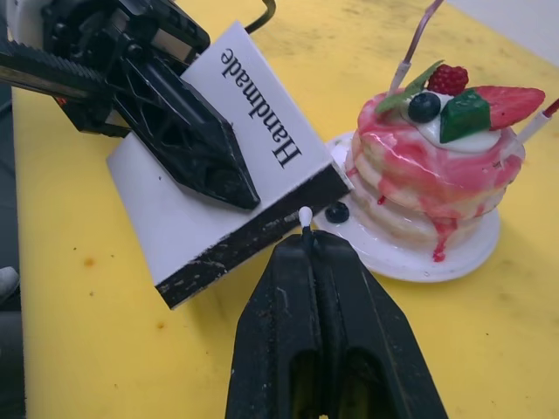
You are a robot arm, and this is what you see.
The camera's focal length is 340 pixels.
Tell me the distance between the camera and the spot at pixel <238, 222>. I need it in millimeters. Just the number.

115

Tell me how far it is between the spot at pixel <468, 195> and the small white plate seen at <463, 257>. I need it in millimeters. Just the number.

48

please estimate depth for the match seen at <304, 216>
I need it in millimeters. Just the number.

104

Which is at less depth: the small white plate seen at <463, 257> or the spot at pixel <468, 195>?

spot at pixel <468, 195>

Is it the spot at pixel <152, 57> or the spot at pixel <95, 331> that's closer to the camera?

spot at pixel <152, 57>

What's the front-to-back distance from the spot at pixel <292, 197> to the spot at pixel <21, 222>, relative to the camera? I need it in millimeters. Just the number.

90

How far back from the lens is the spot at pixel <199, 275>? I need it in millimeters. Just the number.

124

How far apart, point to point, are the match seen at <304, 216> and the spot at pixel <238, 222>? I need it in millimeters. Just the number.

25

